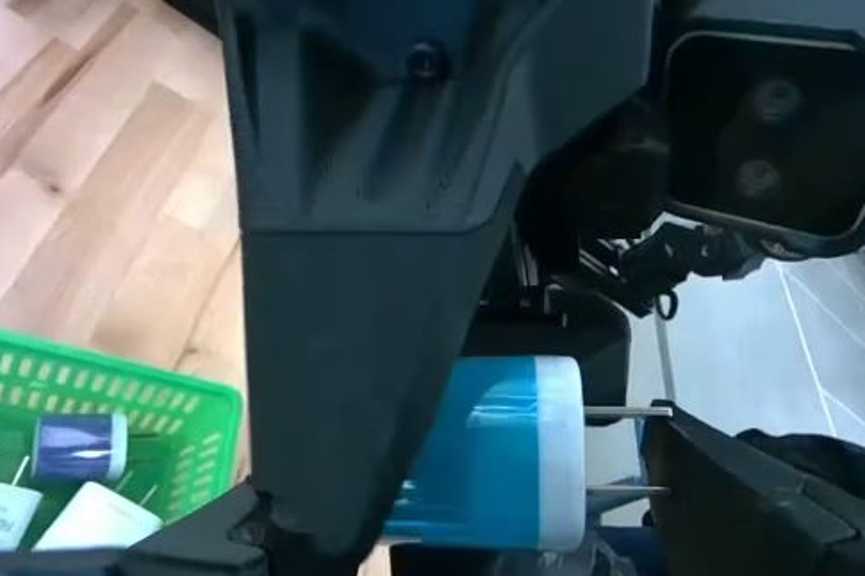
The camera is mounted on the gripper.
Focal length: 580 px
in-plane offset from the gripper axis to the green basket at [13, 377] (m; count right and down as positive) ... -0.204, 0.050
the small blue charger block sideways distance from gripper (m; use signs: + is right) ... -0.005
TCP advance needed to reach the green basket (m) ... 0.130
